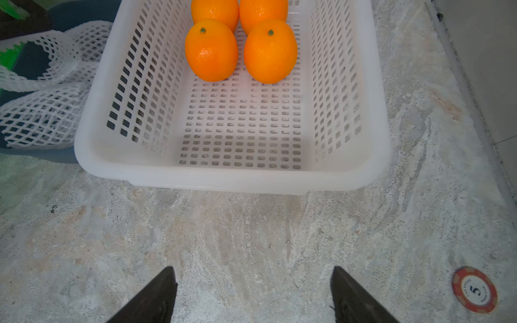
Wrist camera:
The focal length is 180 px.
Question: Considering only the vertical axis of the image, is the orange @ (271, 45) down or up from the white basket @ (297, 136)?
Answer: Up.

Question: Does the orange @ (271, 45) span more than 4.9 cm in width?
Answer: Yes.

